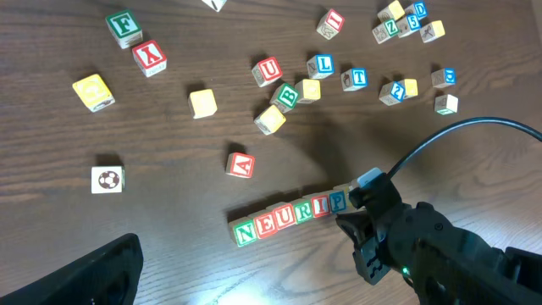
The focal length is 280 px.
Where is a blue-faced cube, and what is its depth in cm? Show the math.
Position in the image: (320, 67)
Endpoints: (307, 66), (334, 66)
Size in pixels = 334 − 307 = 27 px
Actual size ≈ 4.2 cm
Distance = focal length × actual size / size in pixels = 280 × 4.2 / 27 = 43.6 cm
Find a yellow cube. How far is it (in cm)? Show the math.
Position in the image: (201, 102)
Endpoints: (199, 90), (205, 116)
Size in pixels = √((205 − 199)² + (116 − 90)²) = 27 px
Actual size ≈ 3.4 cm
Distance = focal length × actual size / size in pixels = 280 × 3.4 / 27 = 35.3 cm
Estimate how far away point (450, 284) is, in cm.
6.9
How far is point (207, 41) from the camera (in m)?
0.403
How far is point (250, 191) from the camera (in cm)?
41.0
